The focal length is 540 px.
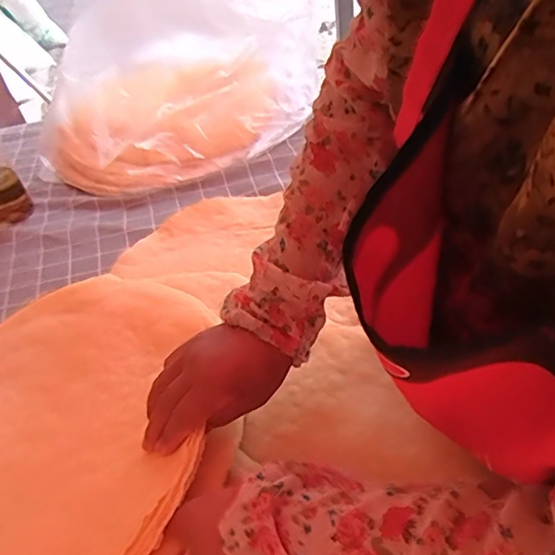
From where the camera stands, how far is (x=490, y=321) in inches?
8.84

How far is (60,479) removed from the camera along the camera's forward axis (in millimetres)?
467

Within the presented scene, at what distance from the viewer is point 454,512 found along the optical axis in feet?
0.927

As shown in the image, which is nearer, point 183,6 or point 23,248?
point 23,248

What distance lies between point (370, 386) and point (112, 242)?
0.439 m

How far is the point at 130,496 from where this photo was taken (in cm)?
42.6

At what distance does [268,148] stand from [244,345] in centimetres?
53.4

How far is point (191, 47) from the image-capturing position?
102.3 centimetres

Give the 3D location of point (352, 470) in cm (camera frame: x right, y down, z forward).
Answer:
(6.5, 16.7, 44.7)

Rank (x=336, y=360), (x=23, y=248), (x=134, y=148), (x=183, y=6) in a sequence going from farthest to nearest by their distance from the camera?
1. (x=183, y=6)
2. (x=134, y=148)
3. (x=23, y=248)
4. (x=336, y=360)

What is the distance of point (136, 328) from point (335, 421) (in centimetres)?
23.1

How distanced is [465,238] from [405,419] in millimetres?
265

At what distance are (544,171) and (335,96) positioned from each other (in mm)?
263

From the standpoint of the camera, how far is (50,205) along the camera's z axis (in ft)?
2.826

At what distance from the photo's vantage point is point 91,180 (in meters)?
0.882

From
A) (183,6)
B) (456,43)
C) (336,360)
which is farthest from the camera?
(183,6)

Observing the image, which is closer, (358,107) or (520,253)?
(520,253)

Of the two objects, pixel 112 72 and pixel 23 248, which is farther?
pixel 112 72

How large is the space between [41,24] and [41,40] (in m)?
0.073

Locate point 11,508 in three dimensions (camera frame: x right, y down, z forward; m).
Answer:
(-0.222, 0.194, 0.453)

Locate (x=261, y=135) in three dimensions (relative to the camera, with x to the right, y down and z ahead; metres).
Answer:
(-0.023, -0.225, 0.886)

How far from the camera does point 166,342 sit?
545 millimetres

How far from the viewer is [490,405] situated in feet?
0.807
